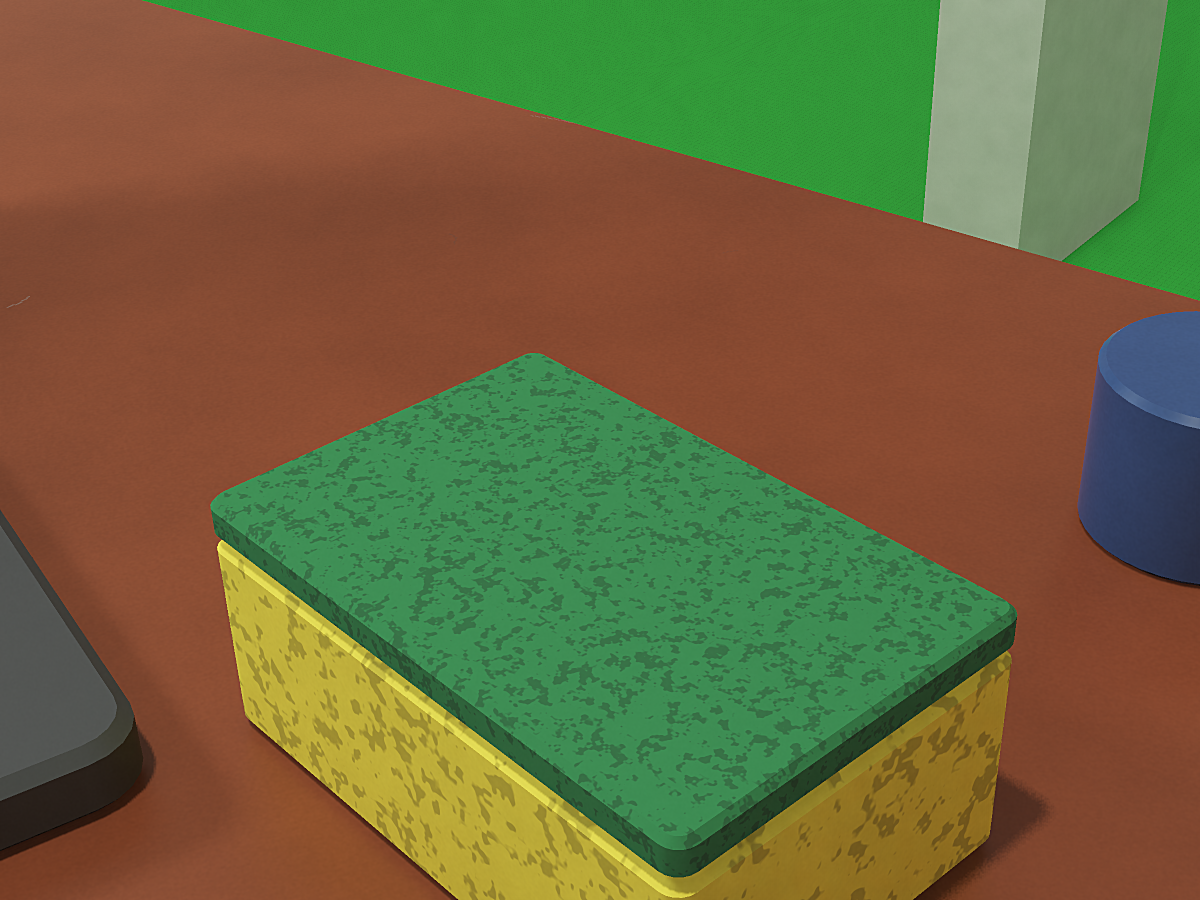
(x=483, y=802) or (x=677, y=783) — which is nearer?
(x=677, y=783)

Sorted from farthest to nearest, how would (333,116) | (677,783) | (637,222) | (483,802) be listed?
(333,116) → (637,222) → (483,802) → (677,783)

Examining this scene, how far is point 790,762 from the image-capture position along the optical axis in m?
0.20

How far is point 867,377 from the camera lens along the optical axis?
0.35 m

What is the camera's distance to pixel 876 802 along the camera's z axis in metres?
0.21

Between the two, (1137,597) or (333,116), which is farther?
(333,116)

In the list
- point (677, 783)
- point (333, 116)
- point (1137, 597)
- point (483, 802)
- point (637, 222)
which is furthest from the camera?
point (333, 116)

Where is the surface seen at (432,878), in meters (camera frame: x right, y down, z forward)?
(-0.022, 0.057, 0.238)

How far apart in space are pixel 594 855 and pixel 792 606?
41 mm

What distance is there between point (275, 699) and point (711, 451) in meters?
0.07

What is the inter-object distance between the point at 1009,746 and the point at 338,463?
103 mm

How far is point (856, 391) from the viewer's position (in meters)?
0.34

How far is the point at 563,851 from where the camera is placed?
206 mm

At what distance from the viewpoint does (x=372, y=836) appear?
0.24 meters

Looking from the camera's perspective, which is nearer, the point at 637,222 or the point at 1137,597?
the point at 1137,597

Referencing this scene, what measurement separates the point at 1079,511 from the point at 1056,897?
0.288 feet

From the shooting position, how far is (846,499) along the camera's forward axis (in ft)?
1.02

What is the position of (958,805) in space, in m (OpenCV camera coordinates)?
(0.046, 0.045, 0.229)

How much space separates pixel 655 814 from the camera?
0.628 feet

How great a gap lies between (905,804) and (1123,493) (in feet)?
0.30

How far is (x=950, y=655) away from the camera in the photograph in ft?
0.70

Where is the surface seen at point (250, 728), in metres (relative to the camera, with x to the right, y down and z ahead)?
(-0.051, 0.041, 0.264)

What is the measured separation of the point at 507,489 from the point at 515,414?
0.065 feet
